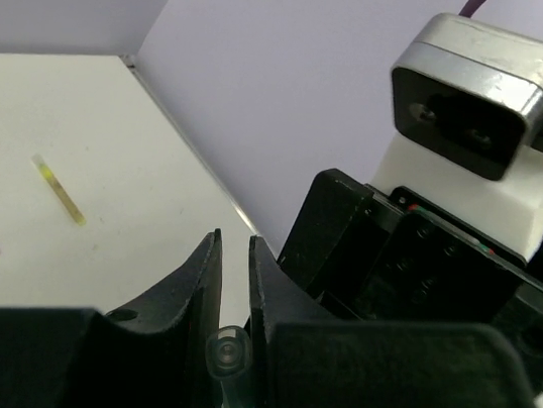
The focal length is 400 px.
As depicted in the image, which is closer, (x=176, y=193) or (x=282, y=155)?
(x=176, y=193)

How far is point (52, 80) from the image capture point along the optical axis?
64.5cm

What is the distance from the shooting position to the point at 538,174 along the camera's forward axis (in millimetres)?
138

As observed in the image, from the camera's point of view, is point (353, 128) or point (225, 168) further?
point (225, 168)

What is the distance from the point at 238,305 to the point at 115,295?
8.21 inches

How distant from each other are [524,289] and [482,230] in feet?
0.097

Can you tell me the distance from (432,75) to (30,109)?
632 mm

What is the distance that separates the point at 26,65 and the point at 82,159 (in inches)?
7.71

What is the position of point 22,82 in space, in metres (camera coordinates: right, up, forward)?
(-0.393, 0.192, 0.598)

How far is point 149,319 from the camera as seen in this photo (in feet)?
0.231

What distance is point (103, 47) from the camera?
767 millimetres

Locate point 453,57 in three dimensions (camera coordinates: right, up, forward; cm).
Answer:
(5.2, 4.2, 11.4)

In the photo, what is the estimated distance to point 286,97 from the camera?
2.396 ft

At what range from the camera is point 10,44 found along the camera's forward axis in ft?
2.003

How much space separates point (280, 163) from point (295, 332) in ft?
2.452

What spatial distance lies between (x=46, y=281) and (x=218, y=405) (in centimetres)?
45.1

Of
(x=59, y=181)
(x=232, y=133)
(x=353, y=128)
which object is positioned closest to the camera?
(x=59, y=181)

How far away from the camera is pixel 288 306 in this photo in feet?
0.272

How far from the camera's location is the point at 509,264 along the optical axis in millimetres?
129

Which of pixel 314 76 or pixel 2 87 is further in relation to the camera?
pixel 314 76

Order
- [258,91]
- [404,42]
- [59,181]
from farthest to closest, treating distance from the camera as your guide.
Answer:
[258,91]
[404,42]
[59,181]

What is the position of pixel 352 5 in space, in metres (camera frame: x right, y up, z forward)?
(0.130, 0.319, 0.631)

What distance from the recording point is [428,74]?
0.380ft
